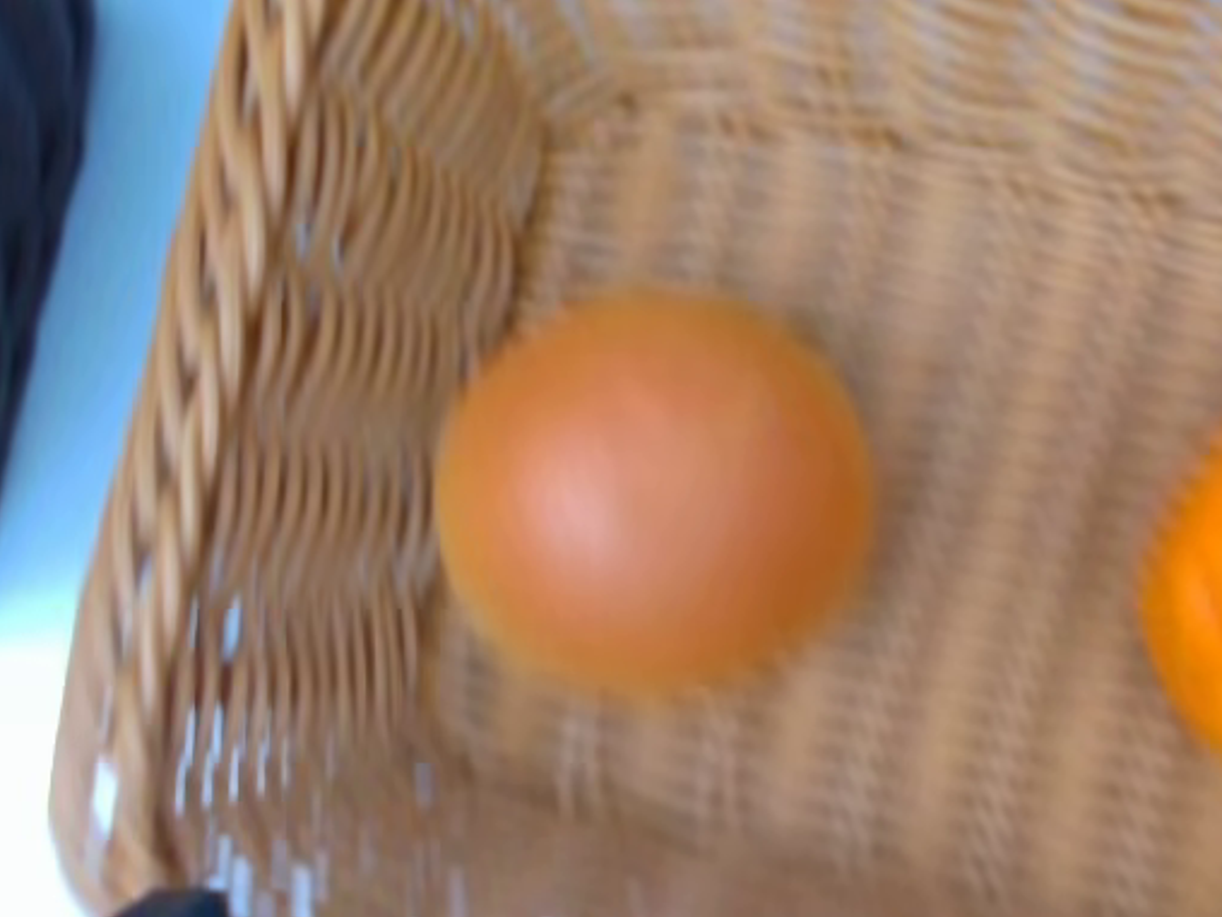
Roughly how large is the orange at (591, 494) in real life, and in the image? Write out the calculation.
Physical size ≈ 6.9 cm
Endpoints: (436, 494), (871, 494)
Size in the image = 871 − 436 = 435 px
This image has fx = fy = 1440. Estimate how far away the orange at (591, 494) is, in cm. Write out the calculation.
Distance = focal length × physical size ÷ size in the image = 1440 × 6.9 ÷ 435 = 22.8 cm
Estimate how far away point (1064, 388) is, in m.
0.276
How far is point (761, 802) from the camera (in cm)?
27.4
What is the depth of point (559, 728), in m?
0.274
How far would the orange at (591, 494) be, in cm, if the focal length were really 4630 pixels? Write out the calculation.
Distance = focal length × physical size ÷ size in the image = 4630 × 6.9 ÷ 435 = 73.4 cm
